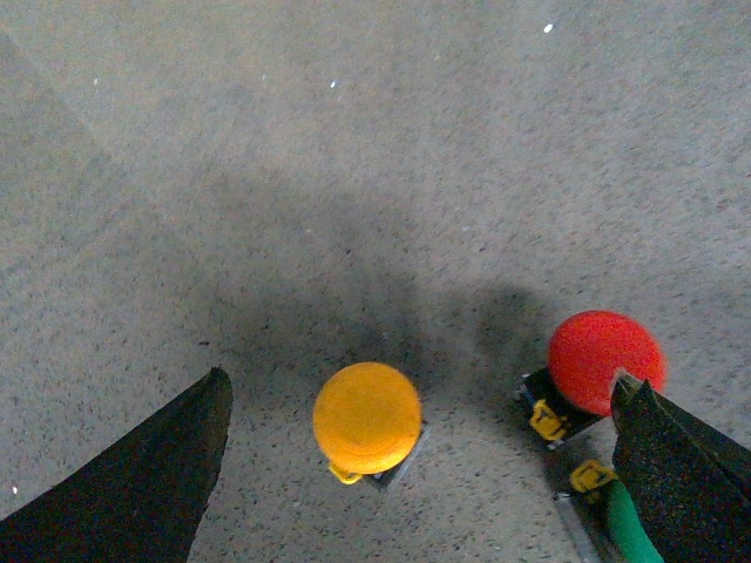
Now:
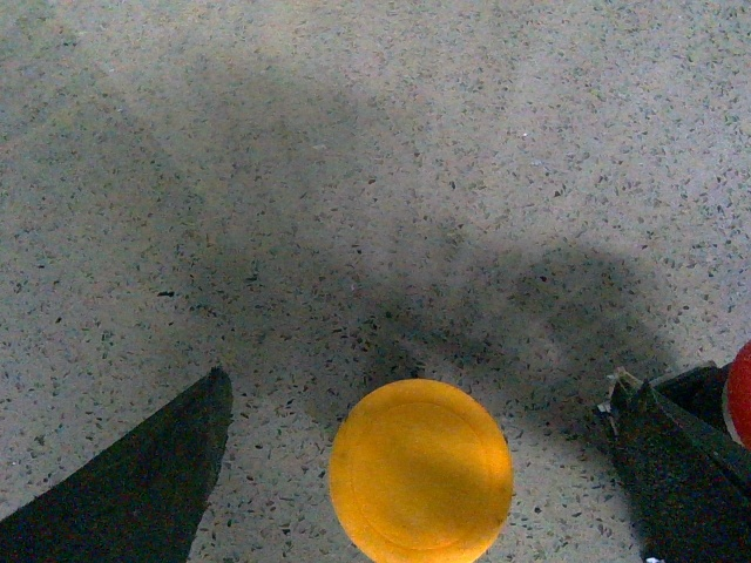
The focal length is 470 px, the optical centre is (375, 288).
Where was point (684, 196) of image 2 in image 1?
[572, 243]
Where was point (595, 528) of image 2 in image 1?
[519, 484]
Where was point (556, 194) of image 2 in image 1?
[481, 249]
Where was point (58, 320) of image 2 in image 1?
[126, 369]
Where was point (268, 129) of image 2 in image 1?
[272, 222]
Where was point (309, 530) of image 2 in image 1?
[312, 502]
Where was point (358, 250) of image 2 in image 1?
[340, 301]
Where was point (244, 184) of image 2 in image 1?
[256, 262]
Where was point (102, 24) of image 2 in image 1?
[151, 157]
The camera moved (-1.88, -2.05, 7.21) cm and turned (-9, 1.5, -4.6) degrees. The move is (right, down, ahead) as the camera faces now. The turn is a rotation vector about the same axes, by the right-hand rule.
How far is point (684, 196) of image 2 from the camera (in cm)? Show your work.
In image 1: (572, 243)
Lens distortion: small
Without the rotation = (572, 243) rotated by (9, -1.5, 4.6) degrees = (568, 184)
Parallax in x = 568 - 684 = -116 px
Pixels from centre = 568 - 375 = 193 px
Depth = (focal length · move right - pixels from centre · move ahead) / parallax = (470 · (-1.88) - 193 · 7.21) / (-116) = (-883.6 - 1391.53) / (-116) = -2275.13 / (-116) = 19.6 cm
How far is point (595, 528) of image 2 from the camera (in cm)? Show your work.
In image 1: (519, 484)
Lens distortion: small
Without the rotation = (519, 484) rotated by (9, -1.5, 4.6) degrees = (486, 411)
Parallax in y = 411 - 528 = -117 px
Pixels from centre = 411 - 288 = 123 px
Depth = (focal length · move down - pixels from centre · move ahead) / parallax = (470 · (-2.05) - 123 · 7.21) / (-117) = (-963.5 - 886.83) / (-117) = -1850.33 / (-117) = 15.8 cm
